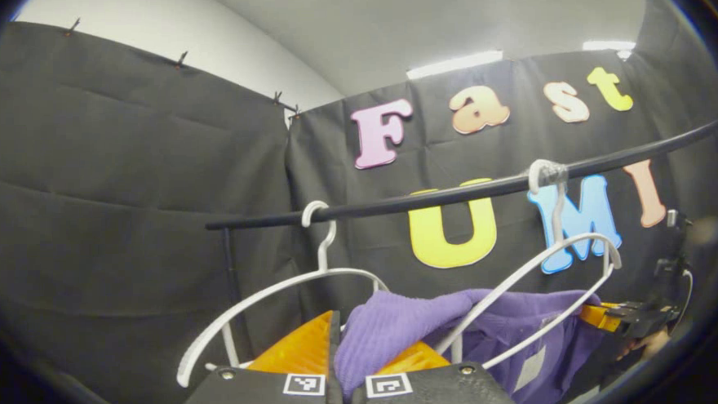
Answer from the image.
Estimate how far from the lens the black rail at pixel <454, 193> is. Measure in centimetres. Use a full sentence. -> The camera is separated from the black rail at pixel <454, 193> by 24.7 centimetres.
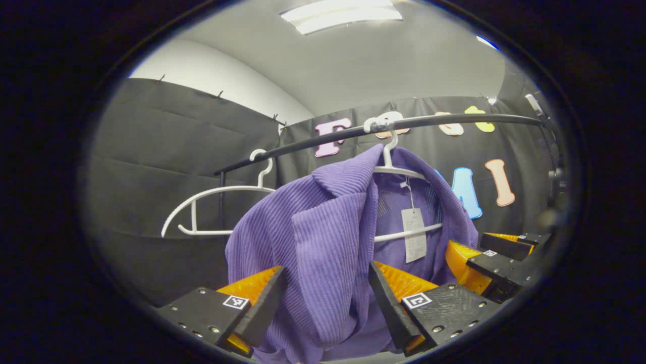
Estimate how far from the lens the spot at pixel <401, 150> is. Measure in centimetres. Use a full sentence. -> The camera is separated from the spot at pixel <401, 150> by 20.4 centimetres.
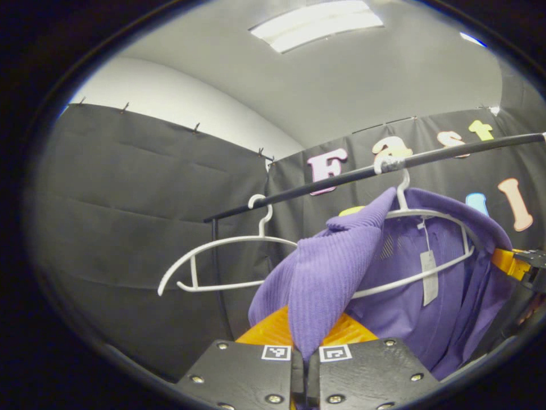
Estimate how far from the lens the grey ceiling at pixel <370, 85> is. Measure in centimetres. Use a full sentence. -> The camera is separated from the grey ceiling at pixel <370, 85> by 163.3 centimetres.
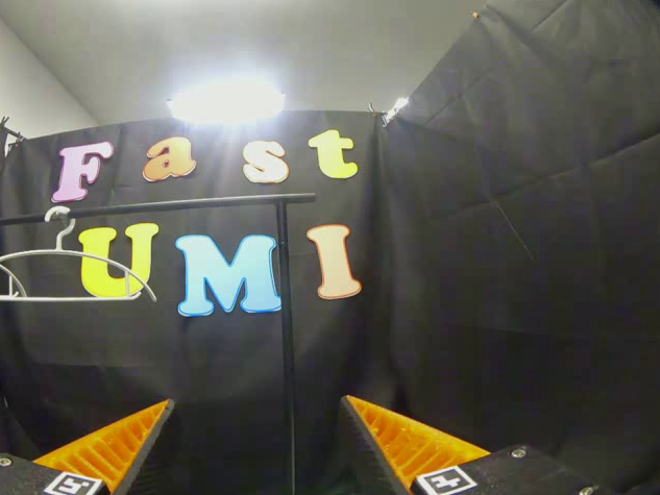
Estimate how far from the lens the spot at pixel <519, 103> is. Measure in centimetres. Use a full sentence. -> The camera is separated from the spot at pixel <519, 103> by 55.0 centimetres.
